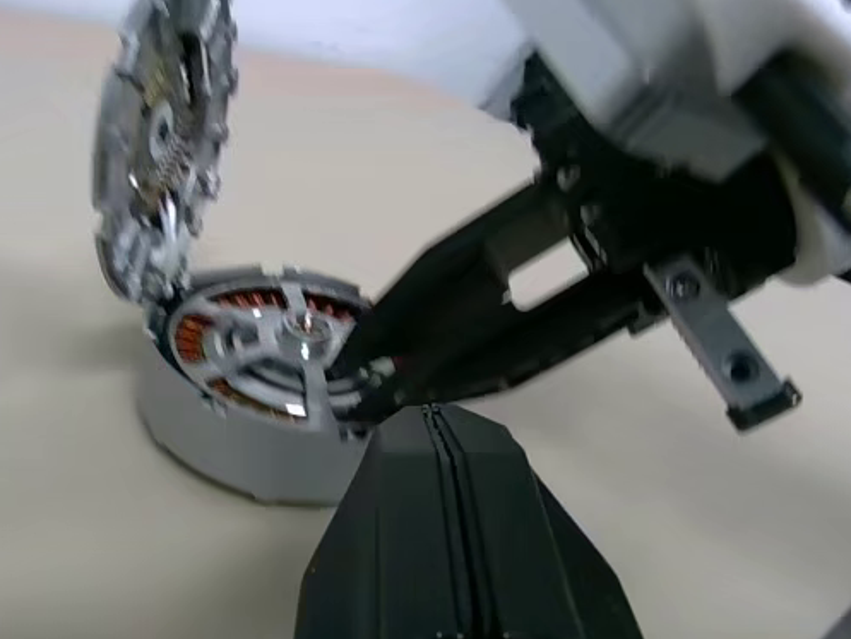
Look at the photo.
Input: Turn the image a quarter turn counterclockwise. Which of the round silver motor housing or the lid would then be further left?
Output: the lid
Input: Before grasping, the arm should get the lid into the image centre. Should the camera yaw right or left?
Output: left
